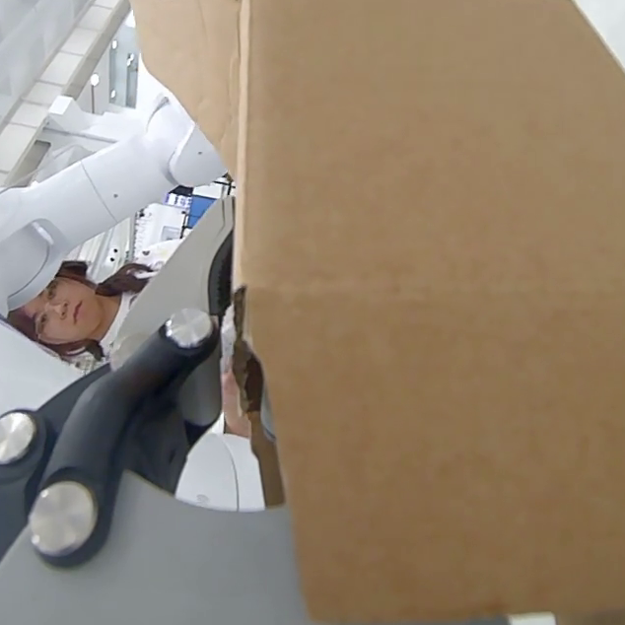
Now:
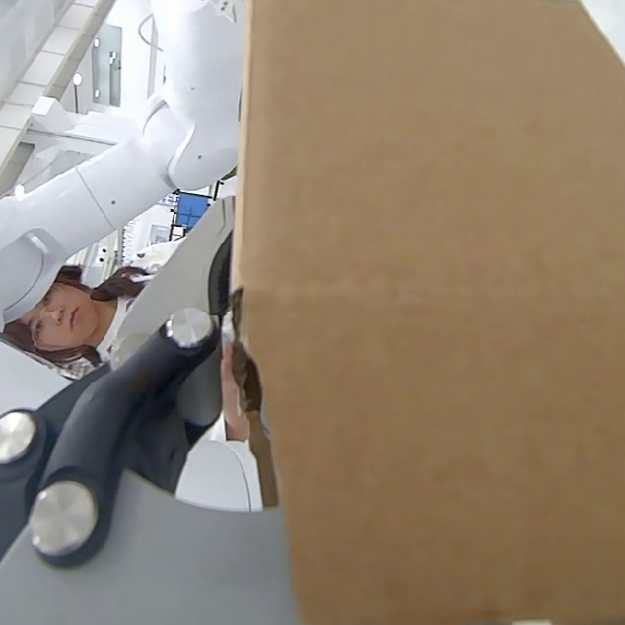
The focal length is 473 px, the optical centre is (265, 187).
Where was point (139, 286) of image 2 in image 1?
[142, 283]
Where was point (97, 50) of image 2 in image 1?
[115, 52]
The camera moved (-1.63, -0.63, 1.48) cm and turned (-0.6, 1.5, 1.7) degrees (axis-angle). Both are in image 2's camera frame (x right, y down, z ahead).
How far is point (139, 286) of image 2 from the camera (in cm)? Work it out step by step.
In image 1: (142, 283)
Lens distortion: small
Corrected for the turn = (142, 283) rotated by (0.6, -1.5, -1.7) degrees = (132, 282)
Shift in x = 132 - 139 = -7 px, too small to triangulate
Depth by eye ≈ 101.4 cm
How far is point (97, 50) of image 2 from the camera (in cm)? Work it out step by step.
In image 1: (115, 52)
Lens distortion: small
Corrected for the turn = (115, 52) rotated by (0.6, -1.5, -1.7) degrees = (97, 50)
Shift in x = 97 - 97 = 0 px, too small to triangulate
Depth by eye ≈ 632.3 cm
